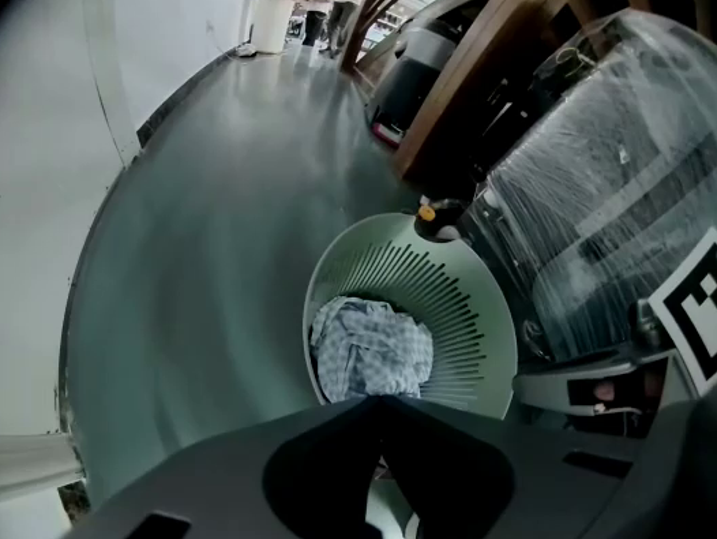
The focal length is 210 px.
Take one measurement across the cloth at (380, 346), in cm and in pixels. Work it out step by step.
Physical span: about 26.7 cm
Edges: (311, 351), (432, 343)
Apparent span = sqrt((432 - 311)^2 + (351 - 343)^2) = 121 px
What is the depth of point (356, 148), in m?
0.864
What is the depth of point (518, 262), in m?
0.477
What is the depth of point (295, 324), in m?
0.472
